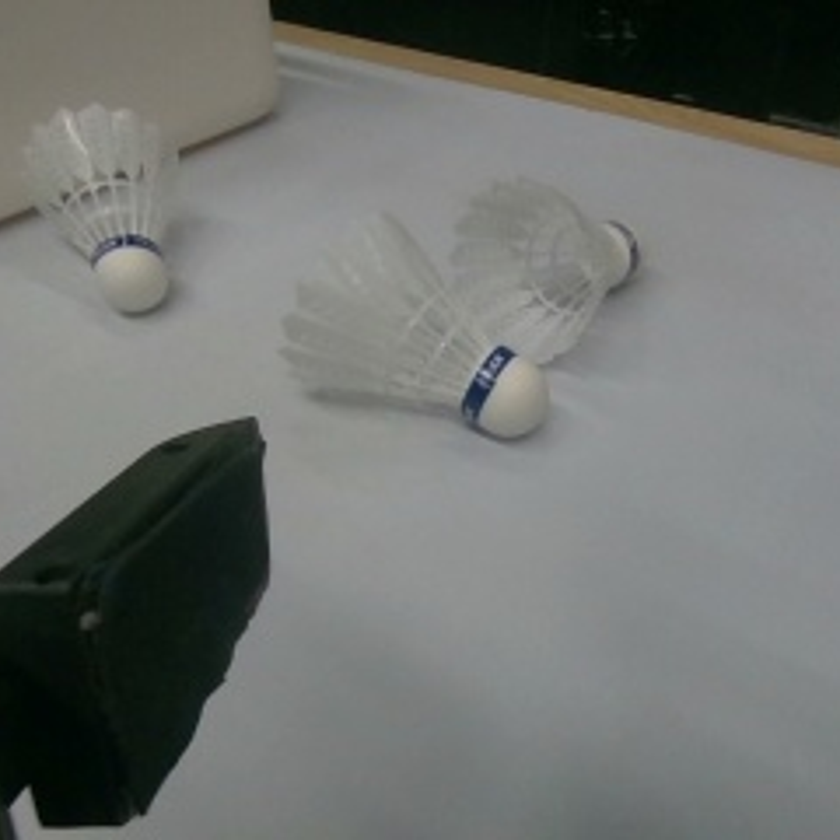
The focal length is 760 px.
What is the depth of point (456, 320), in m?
0.235
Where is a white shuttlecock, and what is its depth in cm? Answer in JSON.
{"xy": [99, 166], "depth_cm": 29.5}
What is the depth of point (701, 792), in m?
0.170
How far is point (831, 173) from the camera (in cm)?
41.3
